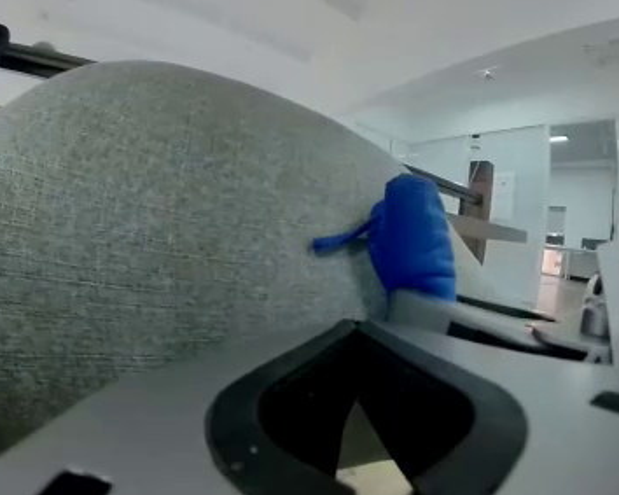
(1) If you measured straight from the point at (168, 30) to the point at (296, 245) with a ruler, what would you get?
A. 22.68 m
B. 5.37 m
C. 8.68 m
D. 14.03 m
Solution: B
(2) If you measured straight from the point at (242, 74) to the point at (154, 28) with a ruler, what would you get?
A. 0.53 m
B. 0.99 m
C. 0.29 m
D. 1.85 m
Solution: D
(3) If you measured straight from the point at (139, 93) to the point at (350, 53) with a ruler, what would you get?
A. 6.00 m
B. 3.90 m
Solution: B
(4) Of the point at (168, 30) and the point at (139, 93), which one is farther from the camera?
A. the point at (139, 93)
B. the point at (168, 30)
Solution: B
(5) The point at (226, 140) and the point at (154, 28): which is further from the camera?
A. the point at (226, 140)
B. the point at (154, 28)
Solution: B
